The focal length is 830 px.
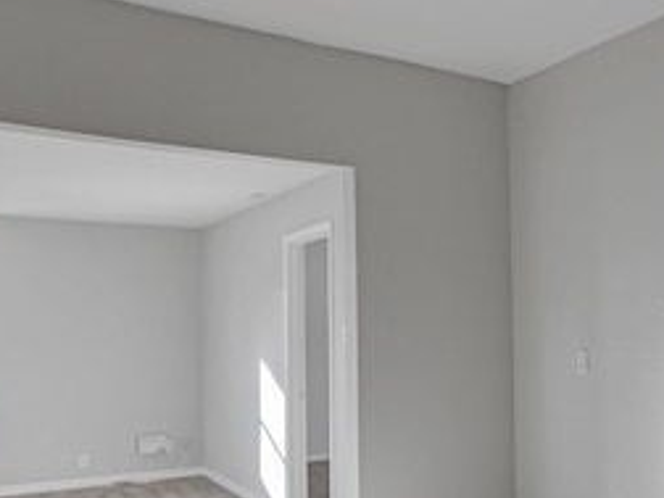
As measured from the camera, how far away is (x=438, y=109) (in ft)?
15.0

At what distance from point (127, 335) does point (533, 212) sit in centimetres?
478

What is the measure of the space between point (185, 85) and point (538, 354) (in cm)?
215

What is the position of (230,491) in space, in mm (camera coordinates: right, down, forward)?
(-821, 2055, 7207)

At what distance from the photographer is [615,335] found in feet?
12.4

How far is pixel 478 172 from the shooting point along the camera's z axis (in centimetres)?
463

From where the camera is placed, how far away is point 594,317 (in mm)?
3949

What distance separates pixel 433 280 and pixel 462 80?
3.66 feet

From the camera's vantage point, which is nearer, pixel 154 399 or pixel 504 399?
pixel 504 399

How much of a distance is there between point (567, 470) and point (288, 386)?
242 cm

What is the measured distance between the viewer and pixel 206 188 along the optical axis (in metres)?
6.25

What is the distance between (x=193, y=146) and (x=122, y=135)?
29 cm

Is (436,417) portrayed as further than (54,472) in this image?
No

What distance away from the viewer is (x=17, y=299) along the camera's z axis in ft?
25.8

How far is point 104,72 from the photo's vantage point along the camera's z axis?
3867 millimetres

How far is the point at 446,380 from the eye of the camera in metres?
4.43

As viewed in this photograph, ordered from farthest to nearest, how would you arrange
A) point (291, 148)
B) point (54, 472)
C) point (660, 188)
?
point (54, 472)
point (291, 148)
point (660, 188)

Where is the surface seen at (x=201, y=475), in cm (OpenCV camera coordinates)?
(-117, 213, 804)

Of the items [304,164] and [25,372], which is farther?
[25,372]

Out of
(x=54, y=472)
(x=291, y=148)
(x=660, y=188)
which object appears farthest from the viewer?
(x=54, y=472)

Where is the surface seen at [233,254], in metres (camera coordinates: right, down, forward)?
(-0.77, 0.07, 7.46)

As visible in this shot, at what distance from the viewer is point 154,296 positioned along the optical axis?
8292 mm

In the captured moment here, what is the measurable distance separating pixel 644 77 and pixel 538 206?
96 cm
